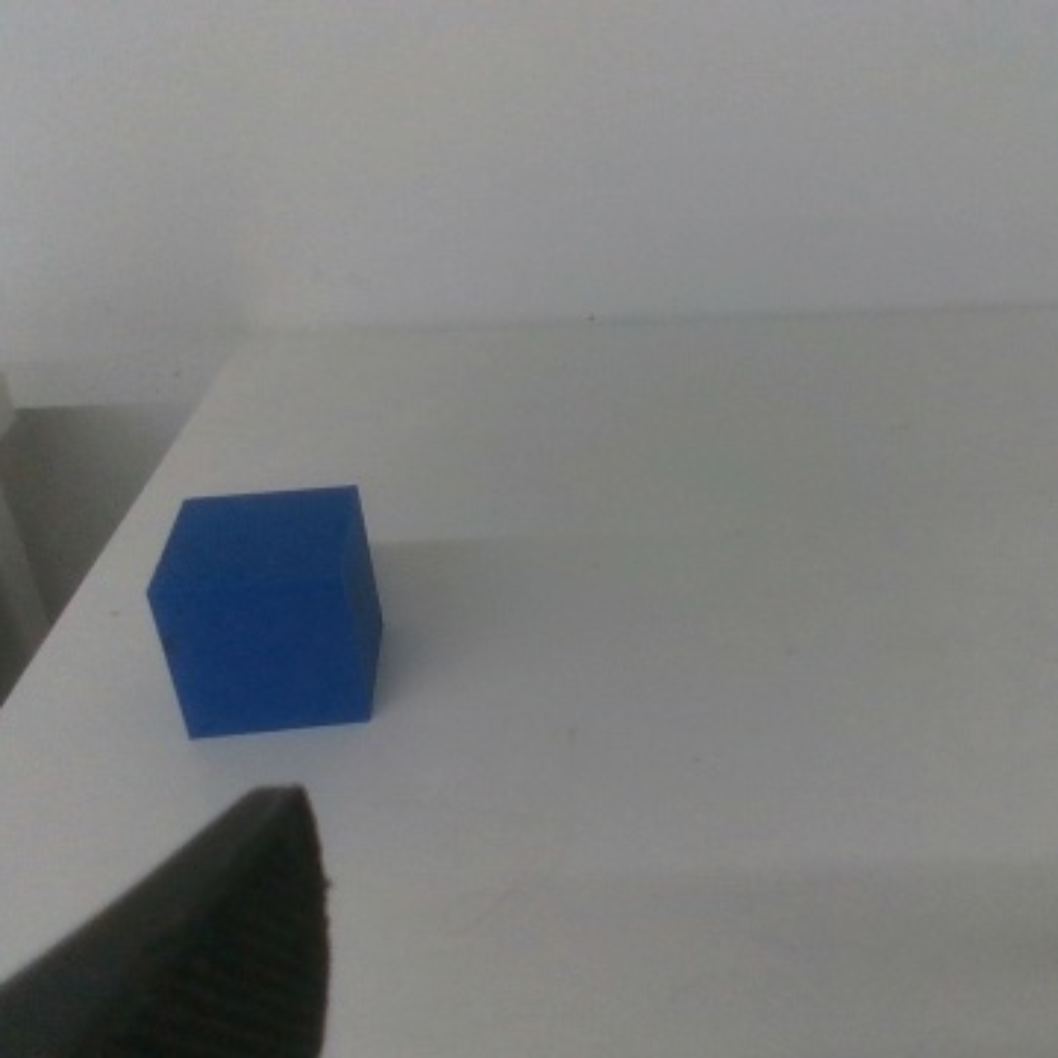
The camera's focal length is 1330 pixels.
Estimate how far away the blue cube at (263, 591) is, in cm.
39.1
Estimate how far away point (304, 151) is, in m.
0.592
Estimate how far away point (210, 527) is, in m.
0.385
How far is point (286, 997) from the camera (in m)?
0.107
